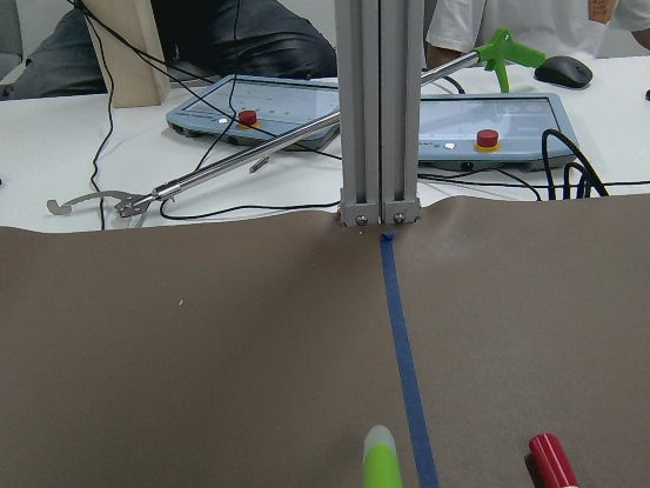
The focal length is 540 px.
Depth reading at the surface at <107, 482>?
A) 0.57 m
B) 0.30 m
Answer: B) 0.30 m
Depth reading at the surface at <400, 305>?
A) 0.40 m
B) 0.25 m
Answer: A) 0.40 m
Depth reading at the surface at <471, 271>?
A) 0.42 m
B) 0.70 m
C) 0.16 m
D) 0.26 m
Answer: A) 0.42 m
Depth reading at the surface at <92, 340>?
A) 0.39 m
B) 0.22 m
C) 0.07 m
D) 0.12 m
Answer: A) 0.39 m
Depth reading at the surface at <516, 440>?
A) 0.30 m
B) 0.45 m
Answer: A) 0.30 m
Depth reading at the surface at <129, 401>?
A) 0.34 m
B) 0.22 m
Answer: A) 0.34 m
